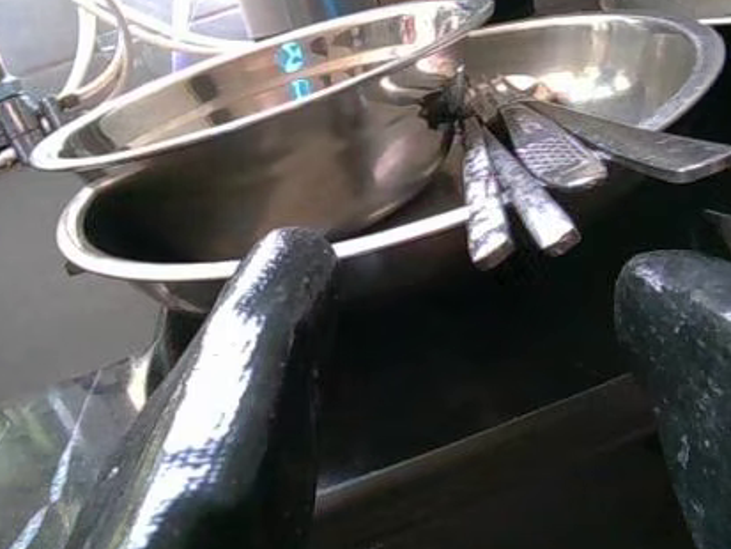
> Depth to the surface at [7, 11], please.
around 54.7 cm
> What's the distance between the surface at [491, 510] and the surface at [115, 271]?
around 9.8 cm
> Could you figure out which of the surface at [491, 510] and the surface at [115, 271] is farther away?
the surface at [115, 271]
